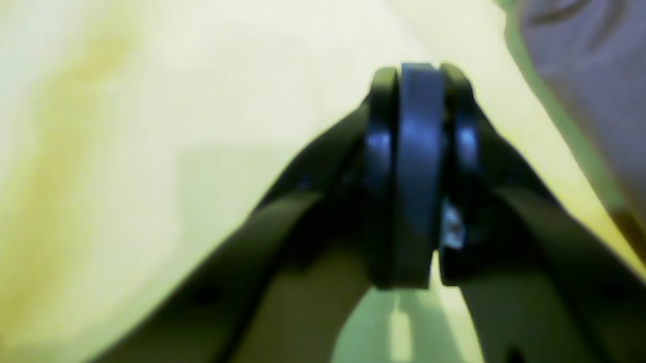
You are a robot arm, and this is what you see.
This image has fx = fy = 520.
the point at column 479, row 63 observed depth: 7.3in
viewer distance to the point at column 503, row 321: 3.3in
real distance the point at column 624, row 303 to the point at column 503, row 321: 1.1in
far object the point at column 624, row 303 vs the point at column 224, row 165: the point at column 224, row 165
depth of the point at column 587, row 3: 6.1in
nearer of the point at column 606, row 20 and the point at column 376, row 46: the point at column 606, row 20
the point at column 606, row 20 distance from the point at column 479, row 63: 1.8in
